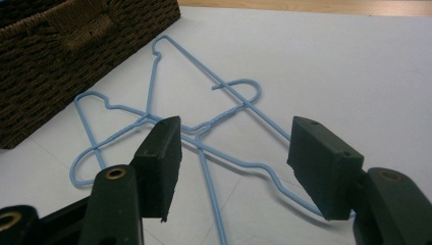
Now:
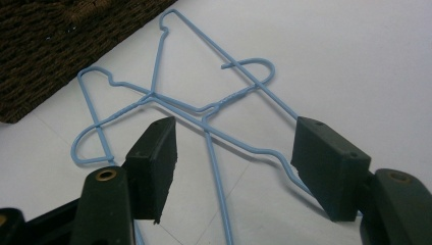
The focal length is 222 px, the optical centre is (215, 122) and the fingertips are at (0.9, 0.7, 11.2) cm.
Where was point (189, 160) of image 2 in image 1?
[184, 177]
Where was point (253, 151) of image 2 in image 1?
[244, 165]
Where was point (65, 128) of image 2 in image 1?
[63, 151]
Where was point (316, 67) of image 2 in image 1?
[298, 86]
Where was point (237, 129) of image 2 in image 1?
[229, 145]
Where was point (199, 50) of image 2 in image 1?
[190, 73]
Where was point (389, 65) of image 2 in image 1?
[363, 82]
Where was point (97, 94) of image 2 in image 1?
[93, 117]
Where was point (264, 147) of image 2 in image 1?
[254, 161]
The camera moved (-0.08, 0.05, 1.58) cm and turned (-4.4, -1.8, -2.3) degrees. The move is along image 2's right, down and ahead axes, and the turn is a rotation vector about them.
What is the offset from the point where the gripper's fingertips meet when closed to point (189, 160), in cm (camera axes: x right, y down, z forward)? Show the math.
Match in image 1: (184, 177)
Lens distortion: small
With the camera's turn undone = (184, 177) rotated by (4.4, 1.8, 2.3) degrees = (190, 158)
Disparity in y = 158 − 160 = -2 px, too small to triangulate
Depth ≈ 19.8 cm
Right of the camera = (x − centre x) × depth / focal length = (189 − 215) × 19.8 / 222 = -2.3 cm
Down from the camera = (y − centre y) × depth / focal length = (160 − 122) × 19.8 / 222 = 3.4 cm
Offset = (right, down, depth) − fingertips = (-2.3, 3.4, 19.8) − (0.9, 0.7, 11.2) = (-3.2, 2.7, 8.6) cm
Between the fingers? no
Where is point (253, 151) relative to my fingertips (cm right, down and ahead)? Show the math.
Match in image 1: (244, 165)
Lens distortion: small
With the camera's turn undone = (244, 165) rotated by (4.4, 1.8, 2.3) degrees = (249, 149)
Disparity in x = 249 − 253 = -4 px, too small to triangulate
Depth ≈ 18.9 cm
Right of the camera = (x − centre x) × depth / focal length = (253 − 215) × 18.9 / 222 = 3.2 cm
Down from the camera = (y − centre y) × depth / focal length = (151 − 122) × 18.9 / 222 = 2.5 cm
Offset = (right, down, depth) − fingertips = (3.2, 2.5, 18.9) − (0.9, 0.7, 11.2) = (2.3, 1.8, 7.7) cm
Between the fingers? no
